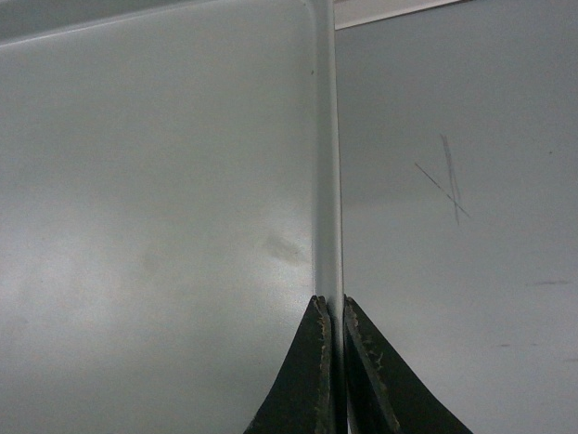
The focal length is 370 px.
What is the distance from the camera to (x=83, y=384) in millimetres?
116

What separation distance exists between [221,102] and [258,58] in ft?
0.09

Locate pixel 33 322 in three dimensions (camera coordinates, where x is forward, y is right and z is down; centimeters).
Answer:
(12.7, -8.7, 3.6)

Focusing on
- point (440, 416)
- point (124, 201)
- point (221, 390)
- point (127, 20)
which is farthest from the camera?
point (127, 20)

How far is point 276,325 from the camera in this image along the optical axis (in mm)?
107

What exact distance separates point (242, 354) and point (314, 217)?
0.05m

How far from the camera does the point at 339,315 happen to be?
0.09m

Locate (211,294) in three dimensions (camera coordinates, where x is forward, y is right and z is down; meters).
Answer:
(0.114, -0.024, 0.024)

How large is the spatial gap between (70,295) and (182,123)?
73 millimetres

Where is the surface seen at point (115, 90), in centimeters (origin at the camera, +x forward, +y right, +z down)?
(16.6, -7.6, -5.6)

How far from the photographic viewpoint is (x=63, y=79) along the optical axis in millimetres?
178

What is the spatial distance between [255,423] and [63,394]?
0.09 metres

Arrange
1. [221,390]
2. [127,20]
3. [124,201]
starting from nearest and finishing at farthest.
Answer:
[221,390]
[124,201]
[127,20]

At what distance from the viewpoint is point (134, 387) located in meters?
0.11

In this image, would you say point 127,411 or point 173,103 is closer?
point 127,411

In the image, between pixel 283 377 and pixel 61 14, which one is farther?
pixel 61 14

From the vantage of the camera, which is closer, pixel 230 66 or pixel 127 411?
pixel 127 411

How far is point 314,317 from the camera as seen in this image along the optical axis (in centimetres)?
8.5

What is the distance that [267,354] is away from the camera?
0.347 feet

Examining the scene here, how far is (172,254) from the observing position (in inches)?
4.85

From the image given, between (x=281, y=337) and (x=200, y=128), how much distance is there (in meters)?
0.08

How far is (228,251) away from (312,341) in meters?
0.05

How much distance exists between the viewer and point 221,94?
0.15 metres
